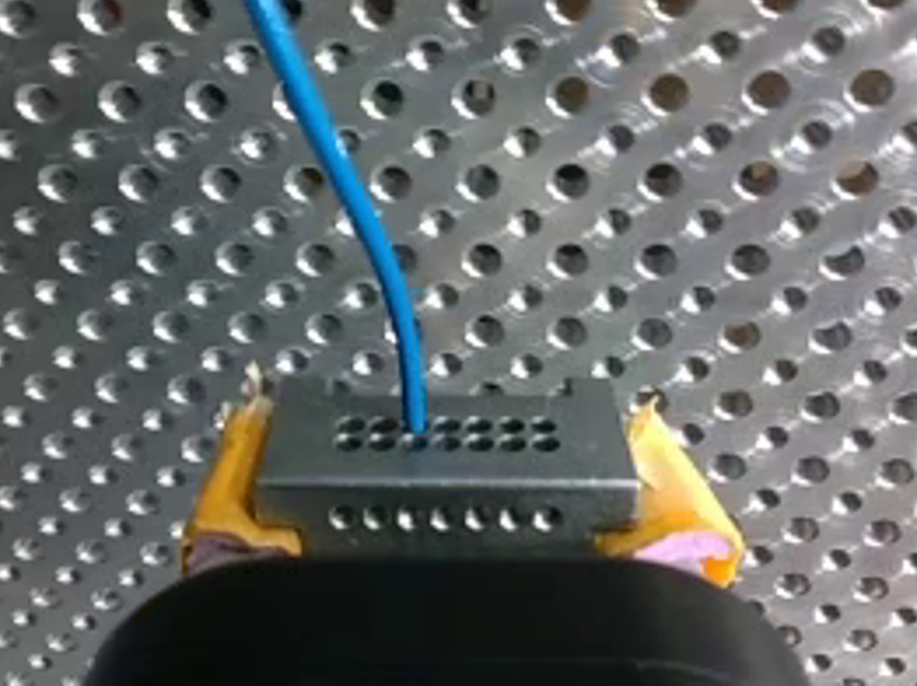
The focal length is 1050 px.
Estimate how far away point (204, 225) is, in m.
0.253
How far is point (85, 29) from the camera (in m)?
0.230
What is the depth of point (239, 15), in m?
0.224
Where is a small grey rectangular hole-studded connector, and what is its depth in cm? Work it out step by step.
Location: (512, 484)
Opposite edges: (264, 465), (635, 470)
Span in the image = sqrt((635 - 264)^2 + (470 - 465)^2) = 371 px
True span ≈ 4.0 cm
Distance from the camera = focal length * true span / span in the image = 1050 * 4.0 / 371 = 11.3 cm
